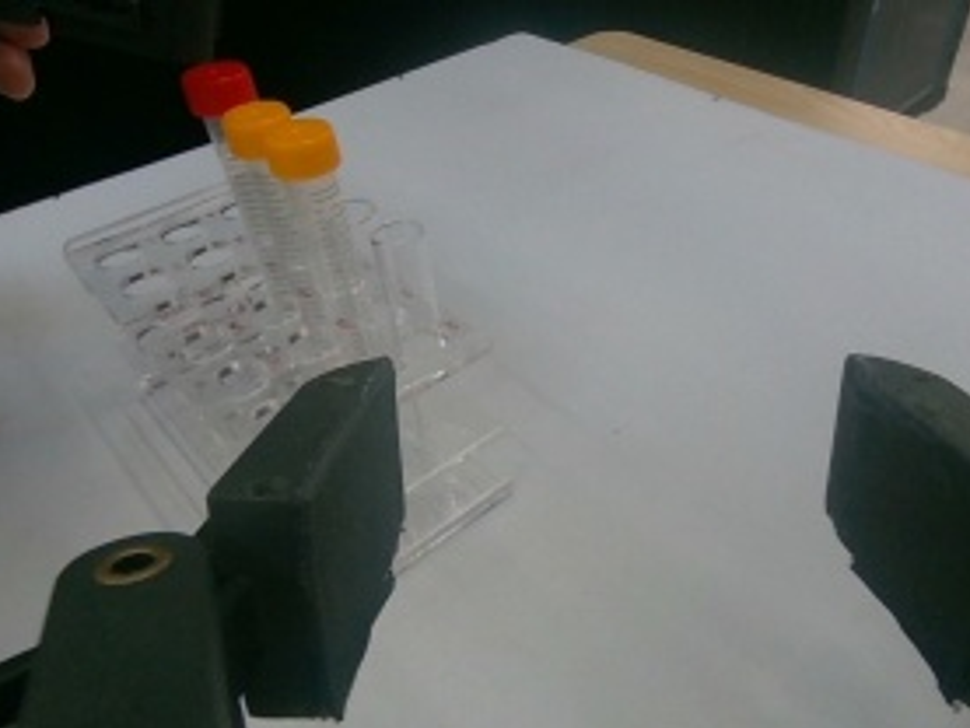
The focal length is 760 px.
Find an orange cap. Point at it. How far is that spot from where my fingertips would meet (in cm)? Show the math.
Where the fingertips would meet: pixel (623, 464), depth: about 11.2 cm
Orange cap: pixel (302, 152), depth: about 21.9 cm
Forward = object depth - fingertip depth = 21.9 - 11.2 = 10.7 cm
Right of the fingertips: about -8.4 cm
Down from the fingertips: about -8.4 cm
Straight-line distance = sqrt(forward^2 + right^2 + down^2) = sqrt(10.7^2 + (-8.4)^2 + (-8.4)^2) = 16.0 cm
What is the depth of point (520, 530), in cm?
26.8
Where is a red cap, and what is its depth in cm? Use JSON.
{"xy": [215, 82], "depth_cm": 24.4}
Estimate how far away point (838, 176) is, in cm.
44.0
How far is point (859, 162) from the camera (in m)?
0.453
